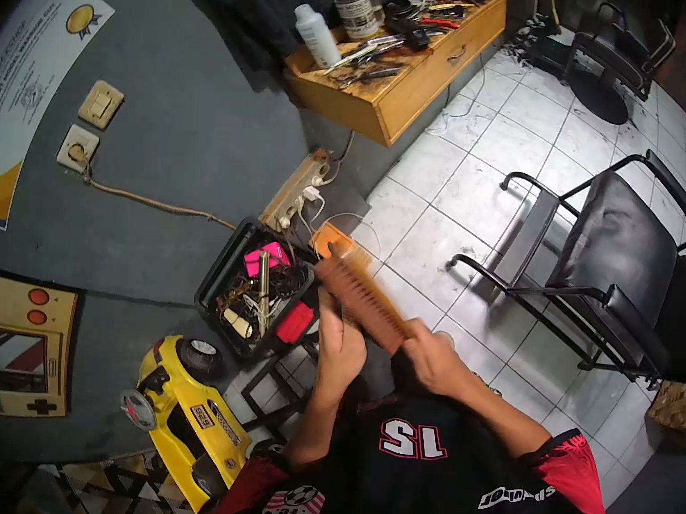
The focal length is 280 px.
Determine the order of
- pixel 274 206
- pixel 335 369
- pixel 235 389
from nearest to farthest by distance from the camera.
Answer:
pixel 335 369
pixel 274 206
pixel 235 389

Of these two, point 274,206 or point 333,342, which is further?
point 274,206

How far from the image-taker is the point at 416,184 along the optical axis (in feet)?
4.603

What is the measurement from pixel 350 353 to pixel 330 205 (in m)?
0.949

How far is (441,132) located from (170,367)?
170.8cm

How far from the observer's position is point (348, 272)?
0.258 metres

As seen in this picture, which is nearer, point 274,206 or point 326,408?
point 326,408

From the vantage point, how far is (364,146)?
1300mm

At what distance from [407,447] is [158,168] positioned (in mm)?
1005

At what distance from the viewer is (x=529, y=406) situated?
0.938 meters

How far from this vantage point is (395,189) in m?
1.436

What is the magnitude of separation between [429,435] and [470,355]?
0.981 meters

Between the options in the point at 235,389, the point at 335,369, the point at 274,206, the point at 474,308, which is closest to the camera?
the point at 335,369

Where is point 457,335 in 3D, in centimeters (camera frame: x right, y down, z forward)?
(52.6, 36.0, 114.9)

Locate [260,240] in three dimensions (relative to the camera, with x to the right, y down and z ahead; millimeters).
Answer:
(-276, -57, 893)

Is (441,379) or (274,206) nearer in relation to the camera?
(441,379)

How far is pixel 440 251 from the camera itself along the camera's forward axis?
1.279 meters

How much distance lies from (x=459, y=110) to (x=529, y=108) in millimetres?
473

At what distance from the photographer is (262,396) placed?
141.9 cm

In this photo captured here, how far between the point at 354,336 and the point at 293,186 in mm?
696

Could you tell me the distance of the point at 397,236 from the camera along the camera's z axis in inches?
53.47

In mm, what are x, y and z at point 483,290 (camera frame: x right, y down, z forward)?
(657, 158, 1159)

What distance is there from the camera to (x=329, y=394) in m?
0.291
